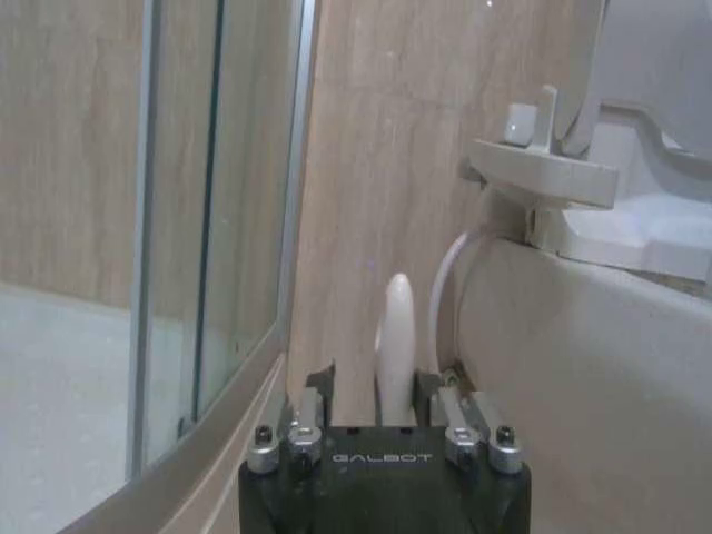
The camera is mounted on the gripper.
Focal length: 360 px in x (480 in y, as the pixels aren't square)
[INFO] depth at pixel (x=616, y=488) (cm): 30.4
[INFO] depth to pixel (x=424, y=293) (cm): 81.5
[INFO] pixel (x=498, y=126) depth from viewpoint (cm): 77.3
